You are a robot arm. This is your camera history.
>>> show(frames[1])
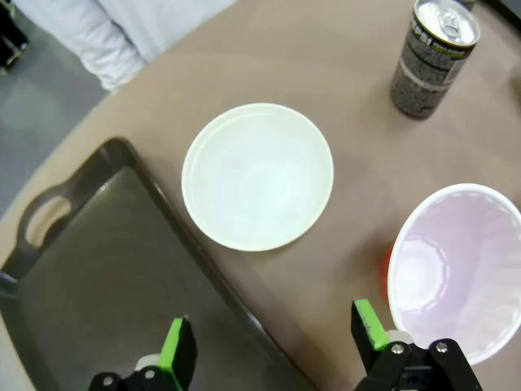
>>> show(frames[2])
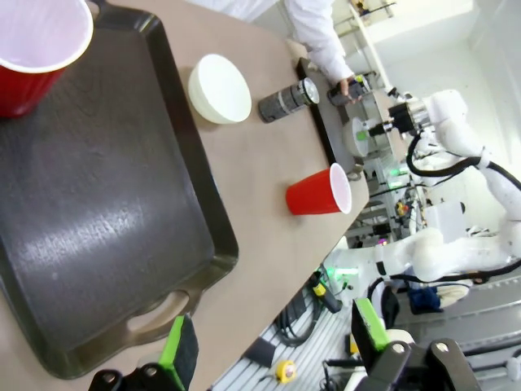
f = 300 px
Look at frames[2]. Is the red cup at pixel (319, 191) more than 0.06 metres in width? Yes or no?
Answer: yes
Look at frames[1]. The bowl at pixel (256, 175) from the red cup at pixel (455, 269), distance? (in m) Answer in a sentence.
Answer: As the crow flies, the bowl at pixel (256, 175) to the red cup at pixel (455, 269) is 0.188 metres.
